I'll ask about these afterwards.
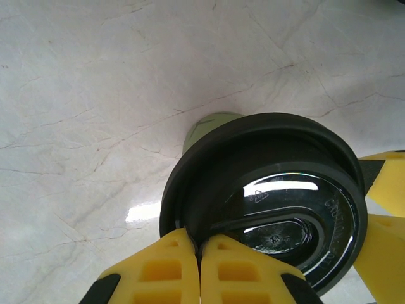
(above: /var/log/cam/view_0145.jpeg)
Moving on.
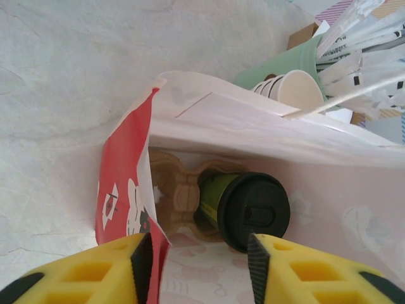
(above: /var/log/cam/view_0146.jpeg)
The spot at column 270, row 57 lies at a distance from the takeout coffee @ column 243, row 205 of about 14 inches.
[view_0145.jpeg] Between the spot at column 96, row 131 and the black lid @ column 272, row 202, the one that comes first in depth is the black lid @ column 272, row 202.
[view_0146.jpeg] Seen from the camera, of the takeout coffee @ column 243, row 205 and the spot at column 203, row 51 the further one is the spot at column 203, row 51.
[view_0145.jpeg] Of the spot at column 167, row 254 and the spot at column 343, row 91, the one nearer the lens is the spot at column 167, row 254.
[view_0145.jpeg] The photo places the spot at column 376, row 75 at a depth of 8 inches.
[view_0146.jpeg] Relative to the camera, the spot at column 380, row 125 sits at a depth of 27 inches.
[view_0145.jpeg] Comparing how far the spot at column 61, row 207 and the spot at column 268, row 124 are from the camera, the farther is the spot at column 61, row 207.
